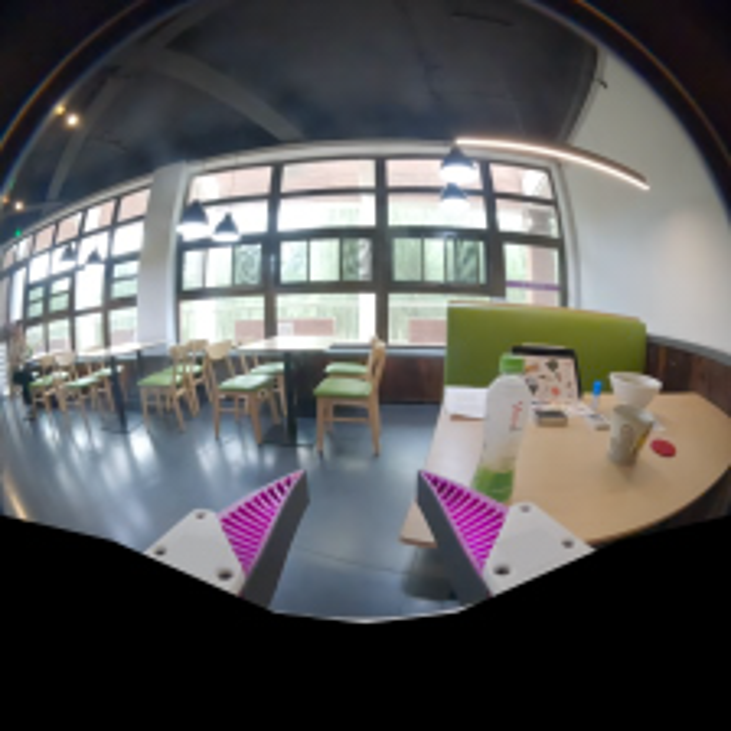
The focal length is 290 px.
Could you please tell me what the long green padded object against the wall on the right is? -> It appears to be the backrest of a green bench seat.
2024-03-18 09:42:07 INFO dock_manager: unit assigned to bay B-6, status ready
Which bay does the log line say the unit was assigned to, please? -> Bay B-6
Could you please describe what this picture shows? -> It shows a bright café-like room with large windows, wooden chairs and tables, and a table on the right holding a bottle, cups and other items, with a gripper's two fingers in the foreground.
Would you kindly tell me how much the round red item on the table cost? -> I'm sorry, but the photo doesn't show what it cost, so I can't tell.
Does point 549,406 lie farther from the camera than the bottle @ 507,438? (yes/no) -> yes
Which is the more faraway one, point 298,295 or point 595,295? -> point 298,295
